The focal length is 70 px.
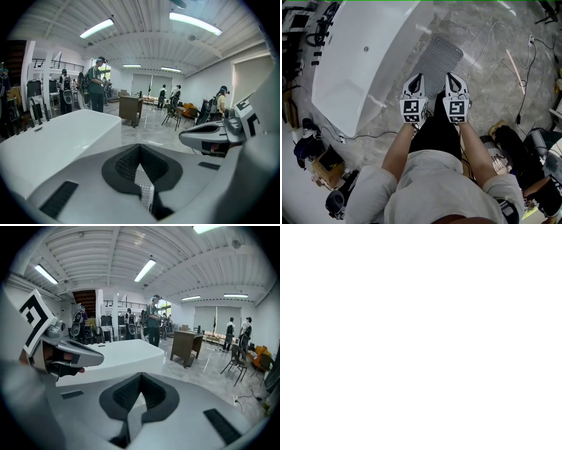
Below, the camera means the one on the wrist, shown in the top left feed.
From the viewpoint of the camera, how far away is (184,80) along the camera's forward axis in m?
3.952

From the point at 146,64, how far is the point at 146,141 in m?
4.136

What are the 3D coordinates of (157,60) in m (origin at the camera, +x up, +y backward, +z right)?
(2.720, -2.973, 0.918)

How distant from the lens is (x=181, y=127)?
1.880 meters

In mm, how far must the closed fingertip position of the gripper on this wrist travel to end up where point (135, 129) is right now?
1544

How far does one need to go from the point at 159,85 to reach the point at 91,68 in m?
4.250

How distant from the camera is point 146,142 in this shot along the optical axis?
117.2cm

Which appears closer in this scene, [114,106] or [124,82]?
[114,106]

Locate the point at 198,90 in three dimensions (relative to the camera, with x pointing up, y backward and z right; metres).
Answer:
(1.105, -2.665, 3.037)

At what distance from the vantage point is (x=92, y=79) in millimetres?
1195

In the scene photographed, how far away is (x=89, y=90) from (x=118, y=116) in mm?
1223

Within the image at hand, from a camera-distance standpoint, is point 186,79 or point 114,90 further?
point 114,90

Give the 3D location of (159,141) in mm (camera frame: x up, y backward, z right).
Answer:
(-608, -1225, 386)

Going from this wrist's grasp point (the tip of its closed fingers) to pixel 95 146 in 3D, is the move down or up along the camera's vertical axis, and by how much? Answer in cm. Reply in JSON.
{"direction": "down", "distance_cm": 17.6}

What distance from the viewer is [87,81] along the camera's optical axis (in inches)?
48.18

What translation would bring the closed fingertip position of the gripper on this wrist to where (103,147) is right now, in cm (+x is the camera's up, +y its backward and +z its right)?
(-22.8, -33.5, -29.7)

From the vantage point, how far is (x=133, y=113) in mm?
1530

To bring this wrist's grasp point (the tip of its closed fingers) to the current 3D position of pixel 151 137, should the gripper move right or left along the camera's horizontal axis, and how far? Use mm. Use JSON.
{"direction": "right", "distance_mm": 245}

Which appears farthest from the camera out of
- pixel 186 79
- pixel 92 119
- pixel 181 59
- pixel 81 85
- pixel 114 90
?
pixel 114 90

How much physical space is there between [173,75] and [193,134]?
17.162 ft

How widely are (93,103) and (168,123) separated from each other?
2287 mm

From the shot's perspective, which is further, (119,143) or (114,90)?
(114,90)

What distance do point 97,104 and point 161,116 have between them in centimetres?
240.6

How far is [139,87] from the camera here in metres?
4.738

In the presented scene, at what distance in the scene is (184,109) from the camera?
3.115 metres

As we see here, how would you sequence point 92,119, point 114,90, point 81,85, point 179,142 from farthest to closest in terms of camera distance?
point 114,90
point 81,85
point 179,142
point 92,119

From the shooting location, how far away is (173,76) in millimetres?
4082
